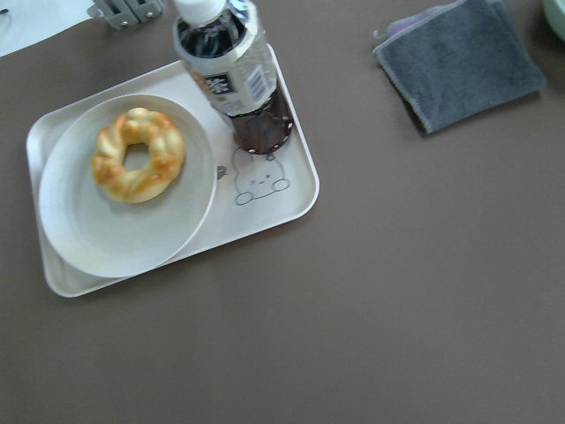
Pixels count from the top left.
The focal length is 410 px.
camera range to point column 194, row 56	29.1 centimeters
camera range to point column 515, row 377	35.6 centimeters
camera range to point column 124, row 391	41.4 centimeters
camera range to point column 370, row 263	39.8 centimeters
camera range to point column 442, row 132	41.3 centimeters
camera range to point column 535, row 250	37.4 centimeters
